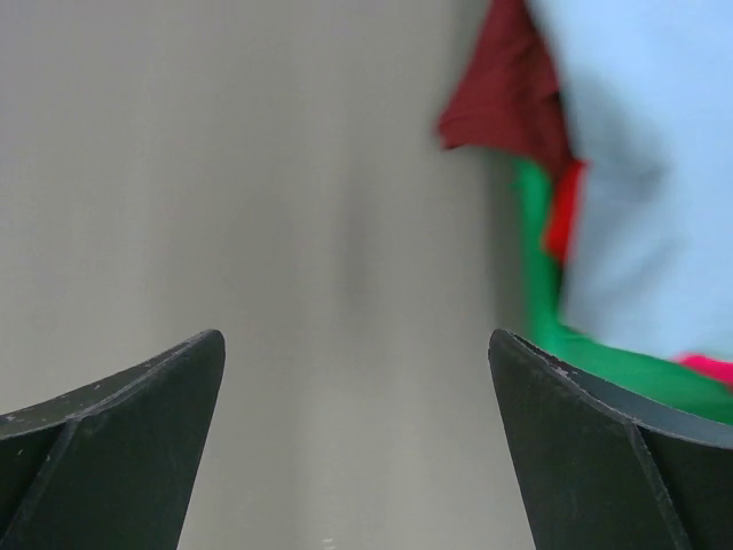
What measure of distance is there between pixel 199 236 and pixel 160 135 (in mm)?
84

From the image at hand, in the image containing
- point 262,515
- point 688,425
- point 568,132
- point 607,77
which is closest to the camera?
point 688,425

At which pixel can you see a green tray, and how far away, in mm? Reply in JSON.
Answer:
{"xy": [536, 287], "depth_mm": 272}

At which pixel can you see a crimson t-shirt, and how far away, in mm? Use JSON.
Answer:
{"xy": [504, 97], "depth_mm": 276}

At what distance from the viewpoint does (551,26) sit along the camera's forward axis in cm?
23.9

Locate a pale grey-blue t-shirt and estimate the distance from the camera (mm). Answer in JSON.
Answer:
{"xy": [647, 160], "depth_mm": 210}

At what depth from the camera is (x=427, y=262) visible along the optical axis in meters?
0.33

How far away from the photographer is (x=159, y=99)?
338mm

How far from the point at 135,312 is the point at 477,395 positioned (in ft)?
0.83

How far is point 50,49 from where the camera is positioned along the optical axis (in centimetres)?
34.1

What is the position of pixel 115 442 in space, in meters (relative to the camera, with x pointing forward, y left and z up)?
(0.083, 0.047, -0.031)

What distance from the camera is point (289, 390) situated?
0.32 meters

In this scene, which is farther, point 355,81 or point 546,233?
point 355,81

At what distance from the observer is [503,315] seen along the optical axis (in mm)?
327

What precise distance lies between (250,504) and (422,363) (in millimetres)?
155

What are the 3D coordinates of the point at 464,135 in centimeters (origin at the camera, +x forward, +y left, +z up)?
(29.4, -6.4, 9.4)

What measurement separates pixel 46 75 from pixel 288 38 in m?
0.19

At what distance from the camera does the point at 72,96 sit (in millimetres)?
338

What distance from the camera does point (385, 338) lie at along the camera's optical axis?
324 mm

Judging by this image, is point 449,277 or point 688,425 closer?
point 688,425
